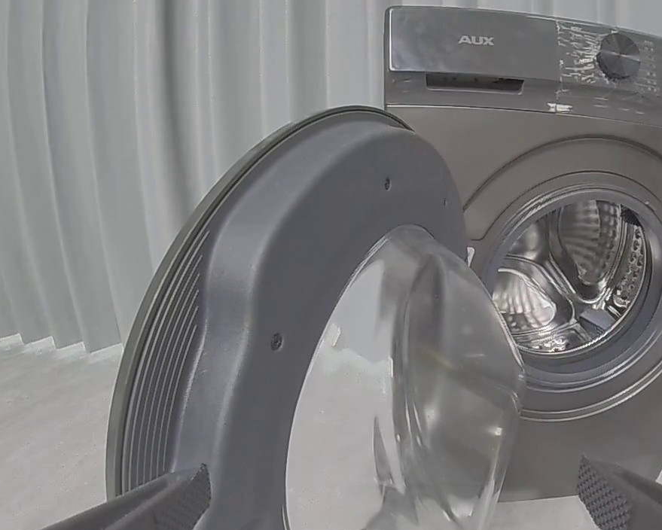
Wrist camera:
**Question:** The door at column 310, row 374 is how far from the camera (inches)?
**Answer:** About 8.1 in

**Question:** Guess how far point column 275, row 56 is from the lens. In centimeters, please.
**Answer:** About 93.5 cm

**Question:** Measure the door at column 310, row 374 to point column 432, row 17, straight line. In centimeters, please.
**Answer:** About 43.6 cm

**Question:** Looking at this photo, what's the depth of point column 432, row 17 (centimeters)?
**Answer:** About 41.7 cm

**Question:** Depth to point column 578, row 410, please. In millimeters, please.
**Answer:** About 555 mm

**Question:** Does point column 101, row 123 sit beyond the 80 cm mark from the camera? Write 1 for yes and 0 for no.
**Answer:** 1

